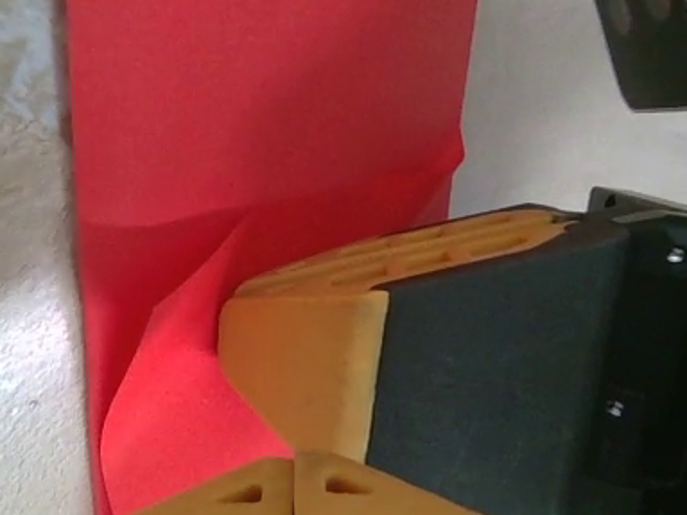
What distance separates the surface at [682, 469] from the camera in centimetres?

approximately 11.5 cm

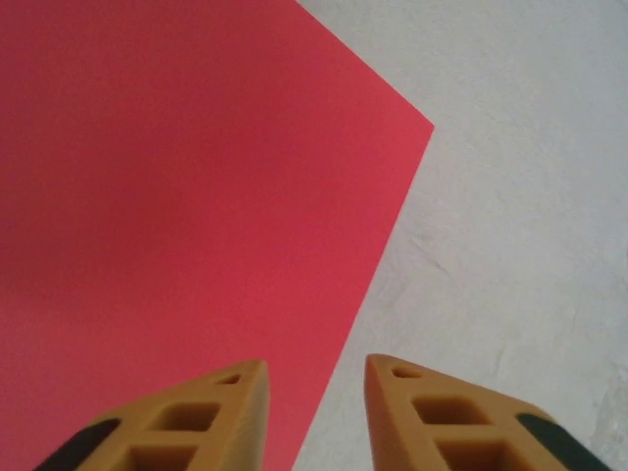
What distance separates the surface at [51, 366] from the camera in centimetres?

approximately 11.1 cm

